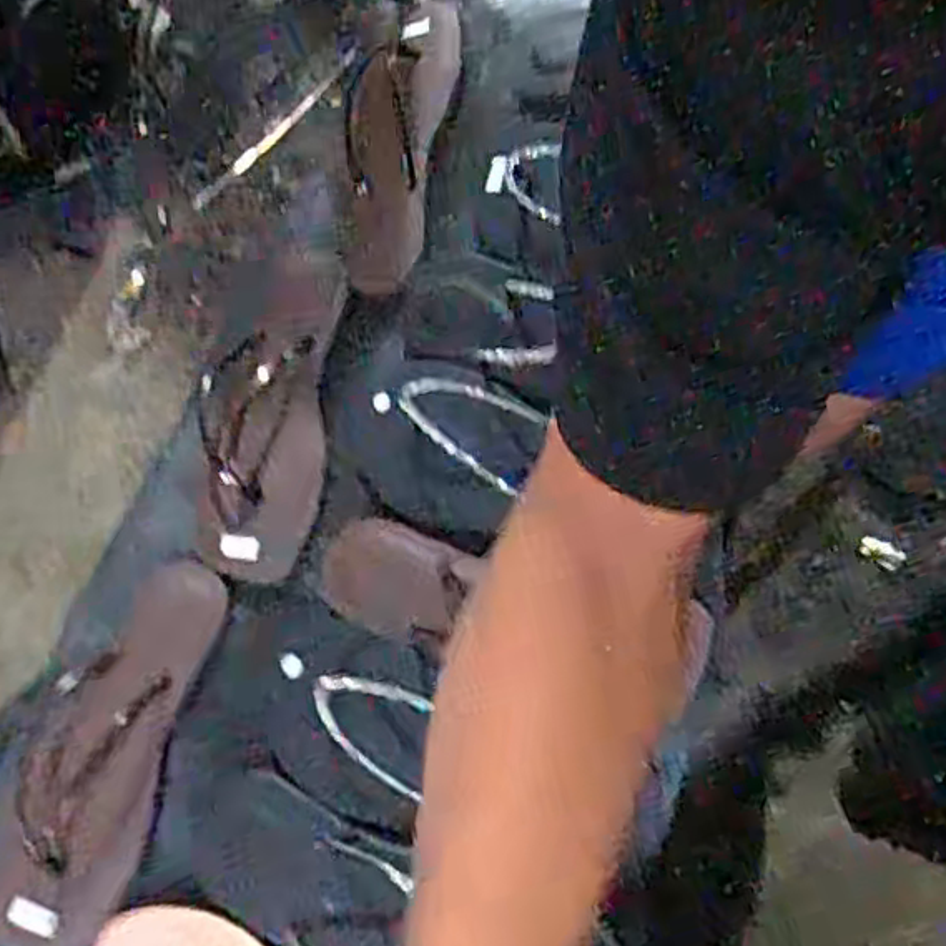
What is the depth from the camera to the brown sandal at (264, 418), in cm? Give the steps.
Edges: (294, 251), (253, 585)
True size parallel to the image plane ≈ 23.7 cm
Size in pixels = √((294 − 253)² + (585 − 251)²) = 337 px
Focal length ≈ 1000 px
Distance from the camera = focal length × true size / size in pixels = 1000 × 23.7 / 337 = 70.3 cm
